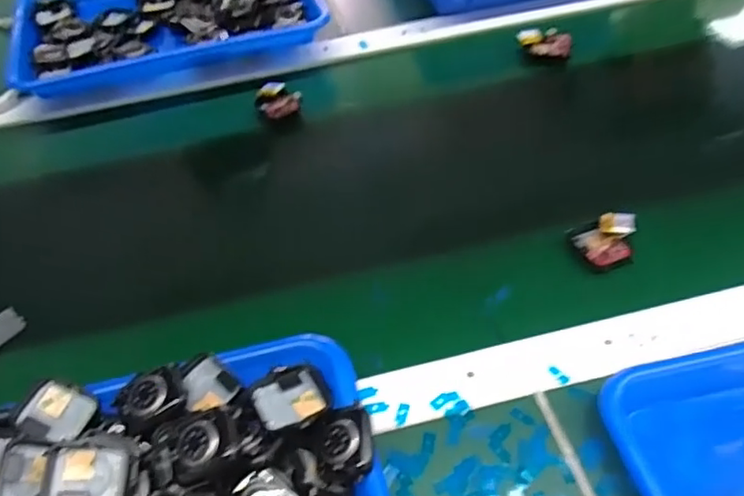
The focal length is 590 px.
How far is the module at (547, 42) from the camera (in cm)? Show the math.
Opposite edges: (516, 40), (572, 43)
Physical size ≈ 5.9 cm
Apparent size = √((572 - 516)² + (43 - 40)²) = 56 px
Depth = focal length · physical size / apparent size = 590 · 5.9 / 56 = 62.2 cm
